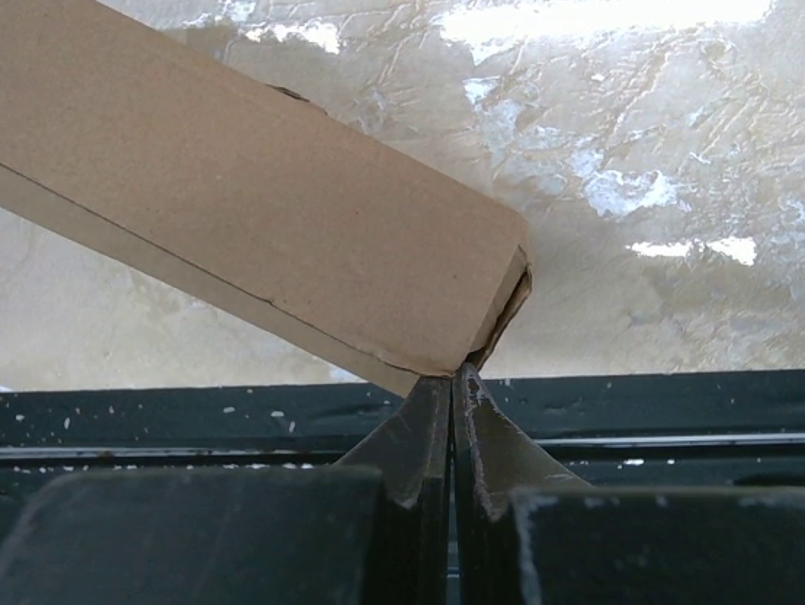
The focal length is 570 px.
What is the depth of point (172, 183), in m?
0.13
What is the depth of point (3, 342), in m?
0.28
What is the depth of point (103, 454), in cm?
29.2
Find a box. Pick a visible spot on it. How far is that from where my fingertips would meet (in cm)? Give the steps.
Where the fingertips would meet: at (452, 377), depth ≈ 14.9 cm
Box: at (163, 160), depth ≈ 13.0 cm
Forward = object depth - fingertip depth = 13.0 - 14.9 = -1.9 cm
Right of the fingertips ≈ -6.6 cm
Down from the fingertips ≈ -5.2 cm
Distance = √(forward² + right² + down²) = √((-1.9)² + (-6.6)² + (-5.2)²) = 8.6 cm
